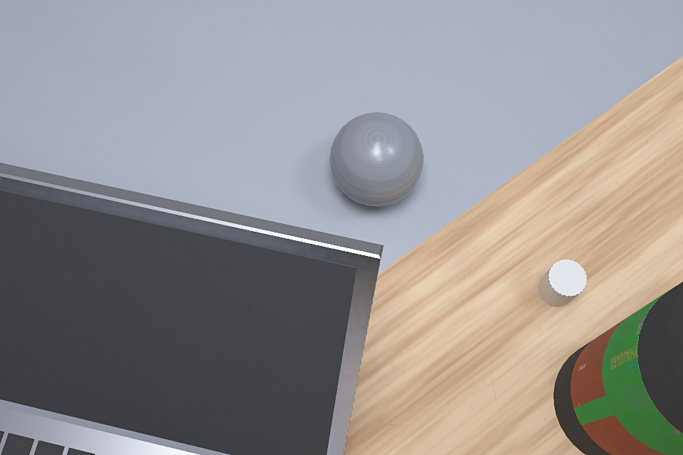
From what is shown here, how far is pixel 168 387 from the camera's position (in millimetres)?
424

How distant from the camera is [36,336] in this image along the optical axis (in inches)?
16.37

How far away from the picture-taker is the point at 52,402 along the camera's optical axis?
0.46 meters

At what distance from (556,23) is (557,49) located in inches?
0.84

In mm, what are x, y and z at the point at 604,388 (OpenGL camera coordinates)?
(130, -80, -393)

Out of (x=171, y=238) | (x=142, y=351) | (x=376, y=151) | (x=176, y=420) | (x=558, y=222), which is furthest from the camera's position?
(x=558, y=222)

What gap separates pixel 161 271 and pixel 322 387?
10.0 centimetres

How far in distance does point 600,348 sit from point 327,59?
281 mm

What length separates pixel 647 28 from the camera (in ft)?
1.88

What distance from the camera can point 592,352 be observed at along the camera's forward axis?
42.5 centimetres

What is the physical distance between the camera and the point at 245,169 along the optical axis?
54.1 centimetres

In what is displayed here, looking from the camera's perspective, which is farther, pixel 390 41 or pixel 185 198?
pixel 390 41

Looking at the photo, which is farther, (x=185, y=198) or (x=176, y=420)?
(x=185, y=198)

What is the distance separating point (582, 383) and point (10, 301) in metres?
0.30

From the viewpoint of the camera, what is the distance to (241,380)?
405mm

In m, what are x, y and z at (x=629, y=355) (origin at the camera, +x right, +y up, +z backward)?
(0.130, -0.058, -0.357)

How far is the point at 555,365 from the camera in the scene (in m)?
0.49
